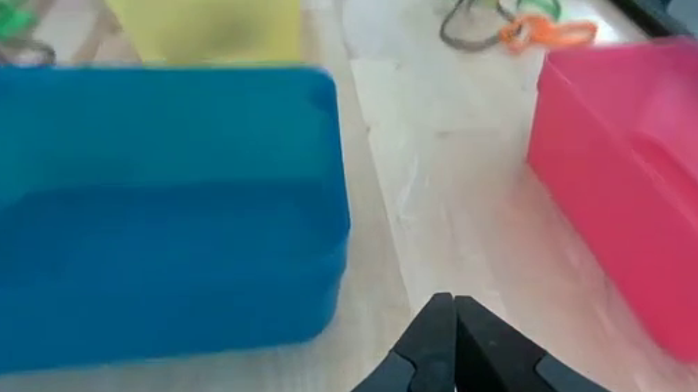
Q1. Which direction, left or right, would you tug the blue basket at column 159, row 206 to get it nearer the middle of the image?
A1. right

Q2. Would pulling the yellow basket at column 191, row 25 to the left bring it closer to the centre of the photo?
A2. no

